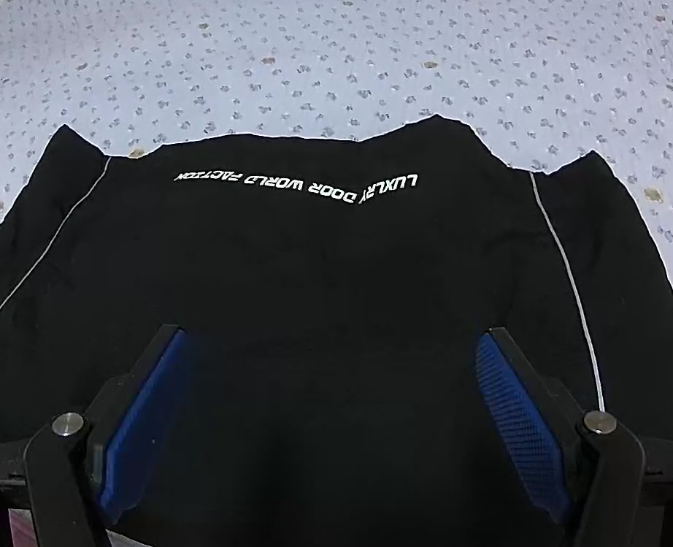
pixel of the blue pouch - no blue pouch in view
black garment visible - yes
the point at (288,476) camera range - 193 mm
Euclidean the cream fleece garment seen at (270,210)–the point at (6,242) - not found
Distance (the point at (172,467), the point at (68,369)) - 88 mm
